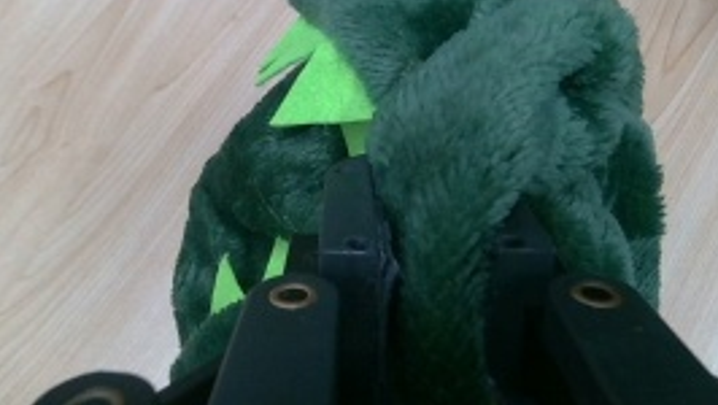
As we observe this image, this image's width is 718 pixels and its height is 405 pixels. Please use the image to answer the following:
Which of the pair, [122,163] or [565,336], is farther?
[122,163]

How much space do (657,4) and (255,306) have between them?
1.027ft

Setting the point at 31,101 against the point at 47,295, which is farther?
the point at 31,101

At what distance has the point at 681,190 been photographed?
286 millimetres

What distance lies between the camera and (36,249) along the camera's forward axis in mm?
295

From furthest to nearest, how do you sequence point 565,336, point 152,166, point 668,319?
point 152,166 → point 668,319 → point 565,336

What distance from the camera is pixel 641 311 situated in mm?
69

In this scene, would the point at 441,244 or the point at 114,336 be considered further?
the point at 114,336

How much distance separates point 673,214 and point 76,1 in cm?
33.5

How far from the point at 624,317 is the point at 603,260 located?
0.086ft

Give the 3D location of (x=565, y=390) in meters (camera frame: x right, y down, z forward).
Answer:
(0.024, 0.022, 0.071)

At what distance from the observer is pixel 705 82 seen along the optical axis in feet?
0.973

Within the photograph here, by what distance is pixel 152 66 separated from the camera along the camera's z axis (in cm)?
31.1

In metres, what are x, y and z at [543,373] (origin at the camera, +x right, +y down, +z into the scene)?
(0.024, 0.022, 0.076)

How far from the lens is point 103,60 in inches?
12.33

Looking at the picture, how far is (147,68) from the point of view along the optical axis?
1.021 ft

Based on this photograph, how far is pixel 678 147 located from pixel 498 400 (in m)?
0.255

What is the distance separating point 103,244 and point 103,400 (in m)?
0.254

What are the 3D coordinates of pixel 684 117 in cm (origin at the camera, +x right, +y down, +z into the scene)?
(16.3, -4.3, 29.3)

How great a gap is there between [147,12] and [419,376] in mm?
297

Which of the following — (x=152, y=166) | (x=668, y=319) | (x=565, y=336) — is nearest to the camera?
(x=565, y=336)

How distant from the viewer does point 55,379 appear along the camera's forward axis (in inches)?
11.10

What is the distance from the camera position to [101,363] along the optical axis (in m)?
0.282
